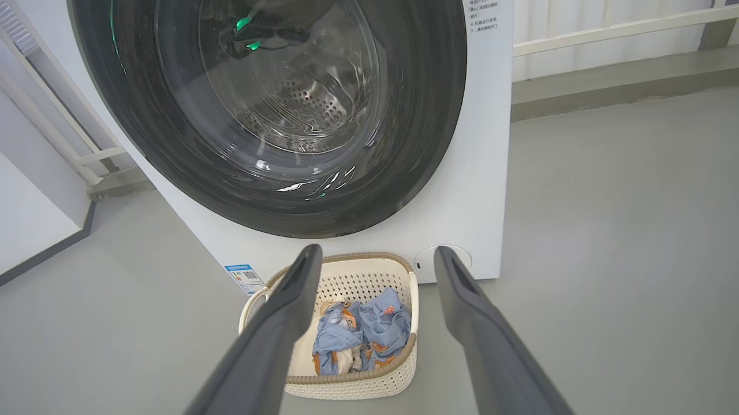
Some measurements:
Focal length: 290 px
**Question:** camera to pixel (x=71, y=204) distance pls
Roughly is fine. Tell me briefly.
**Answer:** The depth is 122 cm.

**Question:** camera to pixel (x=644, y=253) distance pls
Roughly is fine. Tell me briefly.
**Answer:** The depth is 53 cm.

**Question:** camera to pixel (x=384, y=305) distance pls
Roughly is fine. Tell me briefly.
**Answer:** The depth is 46 cm.

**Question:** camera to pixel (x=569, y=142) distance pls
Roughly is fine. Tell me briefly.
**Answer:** The depth is 89 cm.

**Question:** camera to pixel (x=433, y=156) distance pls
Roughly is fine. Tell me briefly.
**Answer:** The depth is 36 cm.

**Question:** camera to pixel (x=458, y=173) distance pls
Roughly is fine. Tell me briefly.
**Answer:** The depth is 42 cm.

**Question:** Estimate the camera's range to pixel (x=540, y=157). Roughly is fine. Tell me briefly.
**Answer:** Around 87 cm.

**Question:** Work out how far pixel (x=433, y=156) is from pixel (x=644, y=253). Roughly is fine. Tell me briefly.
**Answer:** ~51 cm

